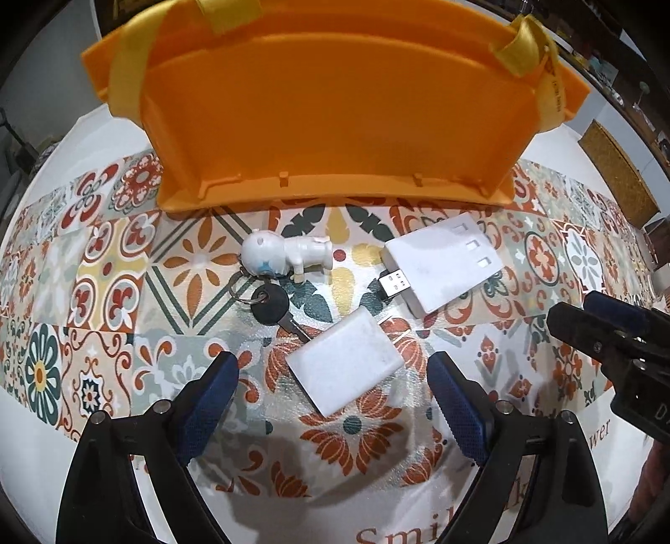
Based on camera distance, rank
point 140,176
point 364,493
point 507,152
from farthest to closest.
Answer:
point 140,176, point 507,152, point 364,493

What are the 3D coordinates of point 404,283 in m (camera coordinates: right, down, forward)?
(0.040, -0.001, 0.137)

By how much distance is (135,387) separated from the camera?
0.117 meters

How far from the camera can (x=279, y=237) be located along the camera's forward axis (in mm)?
135

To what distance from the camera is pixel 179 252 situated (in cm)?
15.4

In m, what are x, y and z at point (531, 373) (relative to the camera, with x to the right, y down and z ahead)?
(0.141, 0.063, 0.134)

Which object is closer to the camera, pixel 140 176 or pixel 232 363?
pixel 232 363

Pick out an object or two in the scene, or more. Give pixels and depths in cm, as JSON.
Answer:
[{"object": "orange caddy", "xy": [335, 113], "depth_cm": 11.5}, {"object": "charger", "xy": [346, 363], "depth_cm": 11.3}]

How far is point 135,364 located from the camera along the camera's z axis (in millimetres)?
123

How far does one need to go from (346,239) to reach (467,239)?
8.2 cm

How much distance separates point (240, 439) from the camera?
0.114 meters

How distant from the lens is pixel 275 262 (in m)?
0.133

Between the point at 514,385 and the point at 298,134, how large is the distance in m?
0.208

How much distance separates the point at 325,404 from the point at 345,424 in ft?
0.092

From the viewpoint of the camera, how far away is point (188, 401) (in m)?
0.073

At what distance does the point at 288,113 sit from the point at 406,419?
17.6 cm

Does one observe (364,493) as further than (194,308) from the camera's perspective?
No

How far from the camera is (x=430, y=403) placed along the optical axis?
12.7cm
